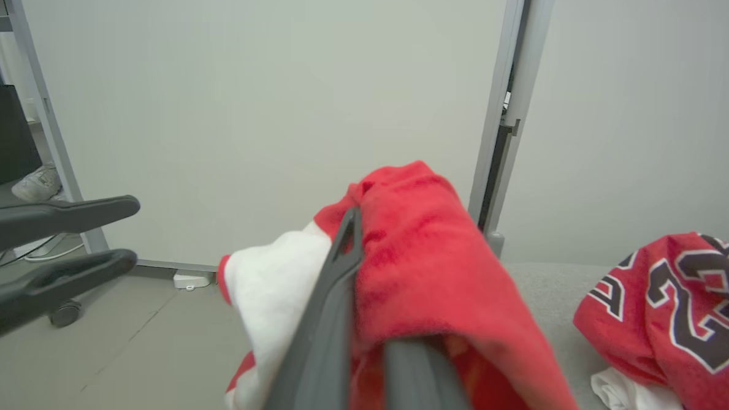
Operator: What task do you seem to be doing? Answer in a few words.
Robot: Picking up or handling clothes
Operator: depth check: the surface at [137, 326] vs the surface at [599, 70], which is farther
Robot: The surface at [137, 326].
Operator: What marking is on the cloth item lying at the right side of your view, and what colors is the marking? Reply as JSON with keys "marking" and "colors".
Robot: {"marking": "large numbers and letters", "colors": ["black", "white"]}
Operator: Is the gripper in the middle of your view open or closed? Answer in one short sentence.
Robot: It is closed on a piece of fabric.
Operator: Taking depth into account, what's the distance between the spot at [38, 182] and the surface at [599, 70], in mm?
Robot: ~1838mm.
